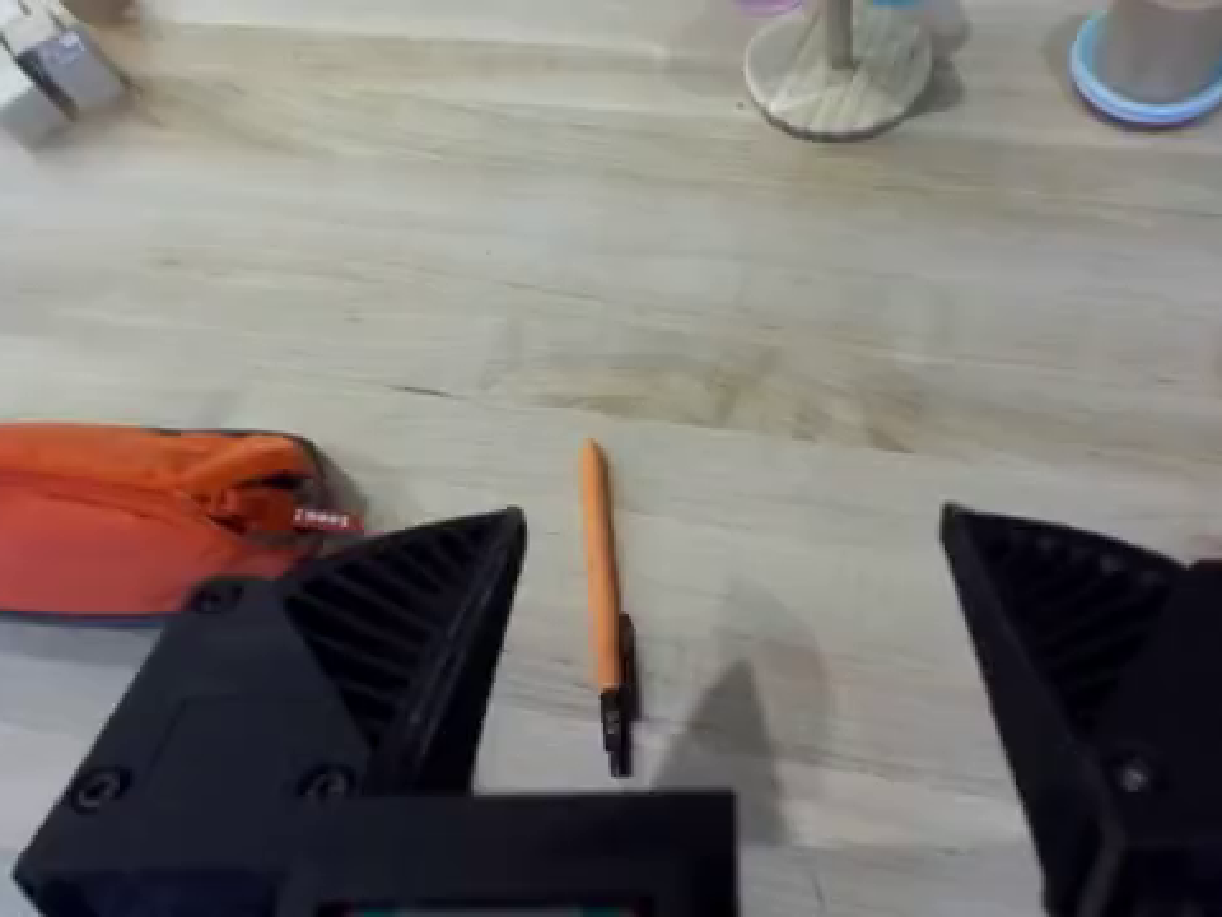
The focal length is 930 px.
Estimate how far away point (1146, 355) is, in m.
0.419
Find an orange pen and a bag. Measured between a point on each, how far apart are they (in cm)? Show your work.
Orange pen: pixel (612, 625), depth ≈ 38.4 cm
Bag: pixel (80, 520), depth ≈ 36.9 cm
Offset across the image ≈ 21.4 cm
Depth offset = 38.4 - 36.9 = 1.5 cm
Total distance = sqrt(offset across the image^2 + depth offset^2) = sqrt(21.4^2 + 1.5^2) = 21.5 cm
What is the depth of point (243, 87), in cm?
55.2
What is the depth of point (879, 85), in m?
0.490
